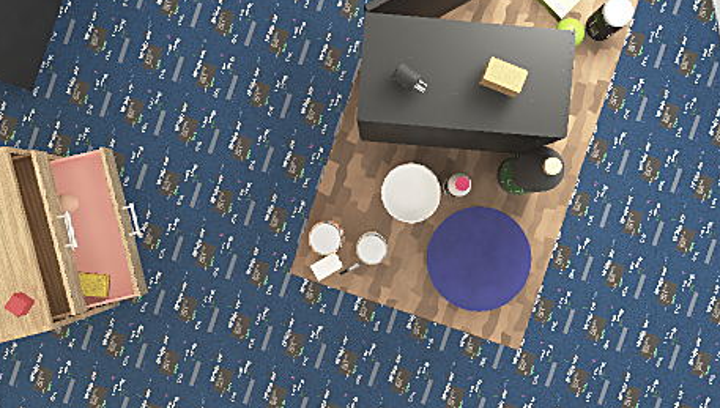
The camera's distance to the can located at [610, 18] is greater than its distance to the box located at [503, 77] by 0.25 m.
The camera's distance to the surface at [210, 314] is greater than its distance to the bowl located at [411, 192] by 0.88 m.
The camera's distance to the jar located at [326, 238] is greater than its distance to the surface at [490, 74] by 0.26 m.
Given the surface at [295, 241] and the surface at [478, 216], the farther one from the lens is the surface at [295, 241].
